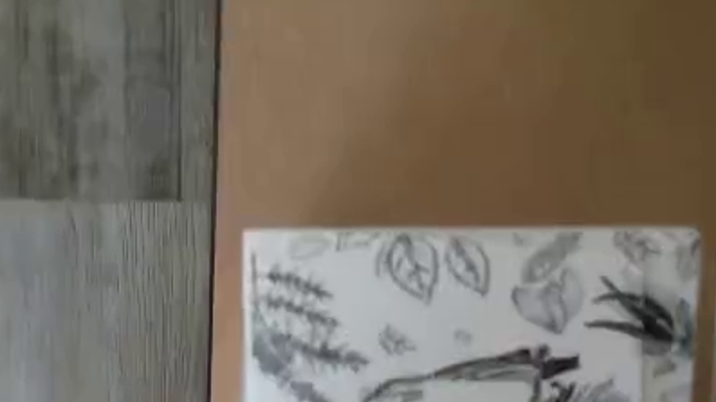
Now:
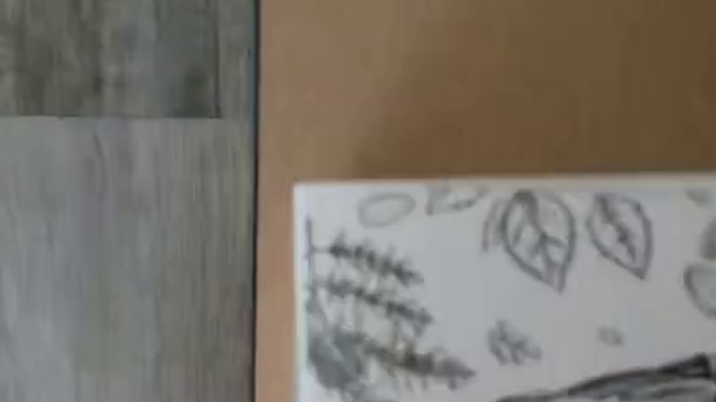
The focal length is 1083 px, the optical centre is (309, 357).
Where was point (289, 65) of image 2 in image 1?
[242, 156]
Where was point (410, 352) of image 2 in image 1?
[324, 347]
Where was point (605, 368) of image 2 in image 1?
[459, 358]
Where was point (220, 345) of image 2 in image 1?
[178, 401]
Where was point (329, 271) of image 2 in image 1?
[267, 290]
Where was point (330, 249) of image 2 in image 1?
[269, 275]
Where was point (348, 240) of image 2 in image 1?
[282, 269]
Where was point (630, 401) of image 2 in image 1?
[477, 380]
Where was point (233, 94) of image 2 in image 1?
[192, 181]
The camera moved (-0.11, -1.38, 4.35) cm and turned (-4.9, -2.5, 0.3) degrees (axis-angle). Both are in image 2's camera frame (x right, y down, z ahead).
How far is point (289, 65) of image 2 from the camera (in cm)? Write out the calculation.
Same point in image 1: (242, 156)
Lens distortion: small
Without the rotation = (242, 156) rotated by (4.9, 2.5, -0.3) degrees = (287, 59)
Parallax in y = 59 - 65 = -6 px, too small to triangulate
Depth by eye ≈ 28.0 cm
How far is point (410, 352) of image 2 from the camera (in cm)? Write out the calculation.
Same point in image 1: (324, 347)
Lens distortion: small
Without the rotation = (324, 347) rotated by (4.9, 2.5, -0.3) degrees = (371, 254)
Parallax in y = 254 - 352 = -98 px
Pixels from centre = 254 - 357 = -103 px
Depth = (focal length · move down - pixels from centre · move ahead) / parallax = (1083 · (-1.38) - (-103) · 4.35) / (-98) = (-1494.54 - (-448.05)) / (-98) = -1046.49 / (-98) = 10.7 cm
